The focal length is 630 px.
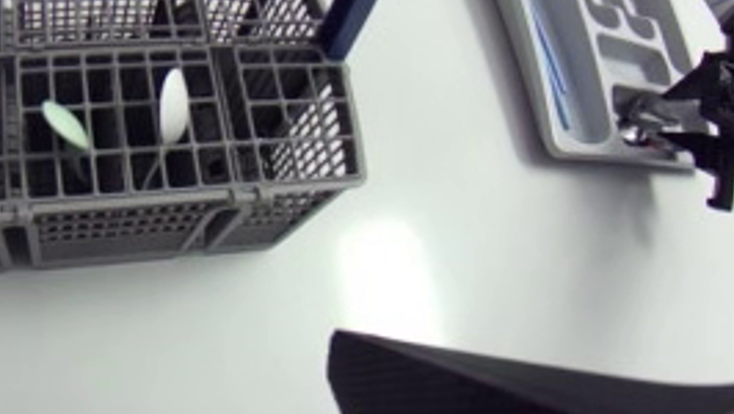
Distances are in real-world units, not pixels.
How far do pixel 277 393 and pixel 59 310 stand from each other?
0.143 meters

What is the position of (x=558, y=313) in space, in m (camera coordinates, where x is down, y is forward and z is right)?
(0.085, 0.504, 0.165)

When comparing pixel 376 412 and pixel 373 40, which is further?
pixel 373 40

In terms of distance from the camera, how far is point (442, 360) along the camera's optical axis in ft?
0.289

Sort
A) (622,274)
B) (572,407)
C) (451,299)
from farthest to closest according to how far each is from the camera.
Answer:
(622,274)
(451,299)
(572,407)

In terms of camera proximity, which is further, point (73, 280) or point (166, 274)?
point (166, 274)

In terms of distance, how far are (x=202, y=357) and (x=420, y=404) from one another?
0.299 metres

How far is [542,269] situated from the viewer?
0.510 metres

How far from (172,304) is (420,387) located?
30.4cm

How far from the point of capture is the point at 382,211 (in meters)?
0.454

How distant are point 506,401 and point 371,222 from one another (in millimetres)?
377

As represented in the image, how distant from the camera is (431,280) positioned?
45.5 cm

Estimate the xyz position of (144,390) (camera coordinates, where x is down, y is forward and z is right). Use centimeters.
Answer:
(10.9, 33.7, -12.4)

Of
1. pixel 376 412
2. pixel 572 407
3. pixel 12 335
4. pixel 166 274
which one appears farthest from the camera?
pixel 166 274

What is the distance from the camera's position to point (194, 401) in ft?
1.145

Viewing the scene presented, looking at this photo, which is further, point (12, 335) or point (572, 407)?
point (12, 335)

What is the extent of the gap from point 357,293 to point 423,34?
237 mm

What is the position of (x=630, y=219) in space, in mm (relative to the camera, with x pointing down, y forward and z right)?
(13, 589, 269)

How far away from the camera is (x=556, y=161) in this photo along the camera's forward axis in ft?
1.832

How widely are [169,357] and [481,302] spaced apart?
0.236m

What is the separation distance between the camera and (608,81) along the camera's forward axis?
553 millimetres

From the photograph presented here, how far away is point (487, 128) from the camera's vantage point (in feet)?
1.740

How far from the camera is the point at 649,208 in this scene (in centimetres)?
61.1
